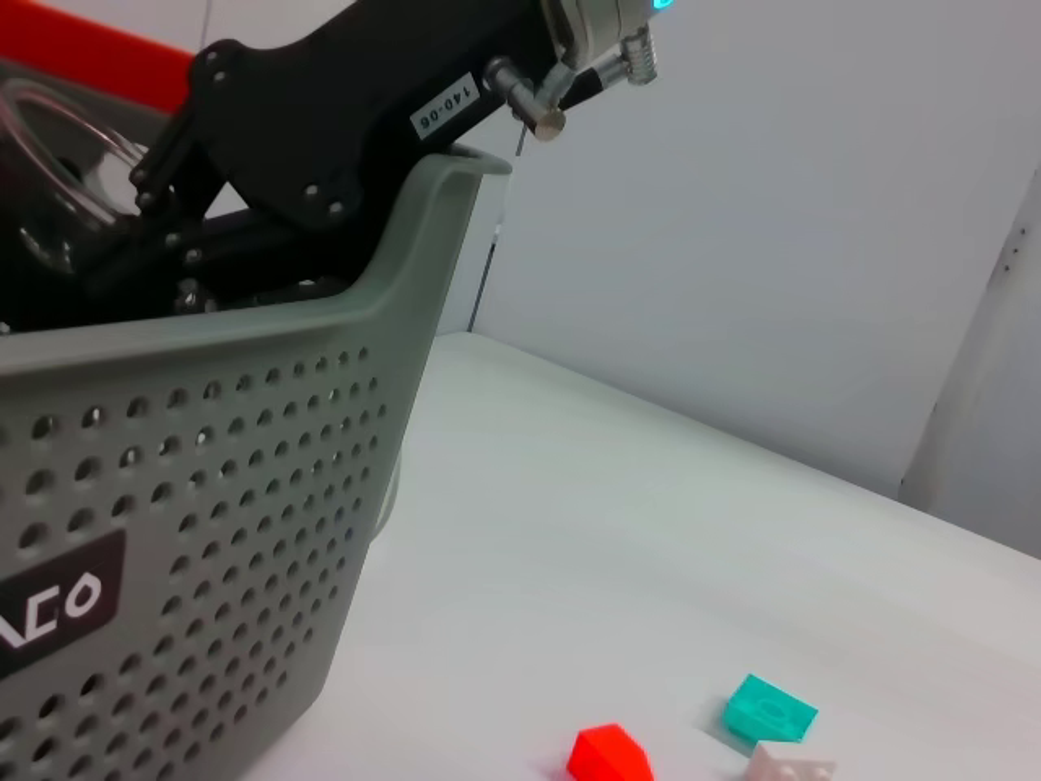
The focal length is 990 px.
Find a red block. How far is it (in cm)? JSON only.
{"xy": [610, 754], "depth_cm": 32.5}
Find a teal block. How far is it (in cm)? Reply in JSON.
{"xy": [768, 710], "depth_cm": 40.1}
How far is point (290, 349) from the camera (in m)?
0.22
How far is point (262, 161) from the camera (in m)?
0.27
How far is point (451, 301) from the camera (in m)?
0.85
